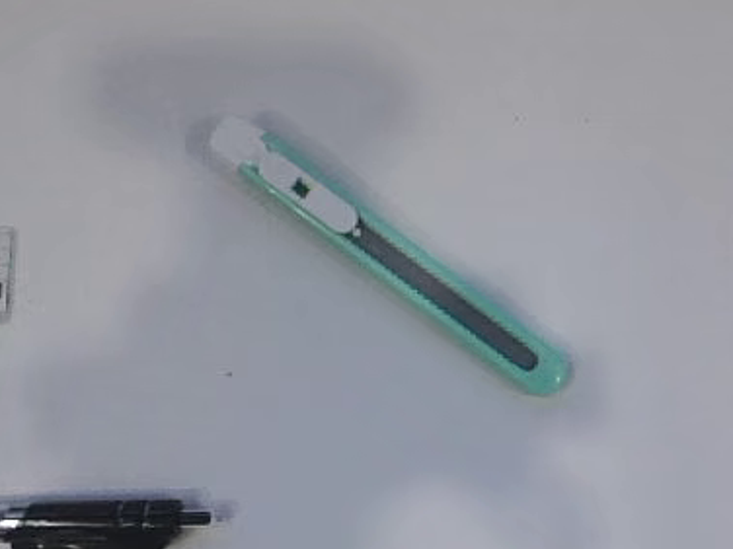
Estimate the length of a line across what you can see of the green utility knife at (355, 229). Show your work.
Real span ≈ 12.8 cm
Edge pixels: (219, 125), (561, 387)
Span in pixels = √((561 − 219)² + (387 − 125)²) = 431 px
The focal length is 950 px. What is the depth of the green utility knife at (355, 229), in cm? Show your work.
Depth = focal length × real span / span in pixels = 950 × 12.8 / 431 = 28.2 cm
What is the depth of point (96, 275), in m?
0.294
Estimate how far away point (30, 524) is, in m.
0.277
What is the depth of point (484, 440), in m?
0.291
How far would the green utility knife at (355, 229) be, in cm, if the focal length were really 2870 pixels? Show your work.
Depth = focal length × real span / span in pixels = 2870 × 12.8 / 431 = 85.2 cm
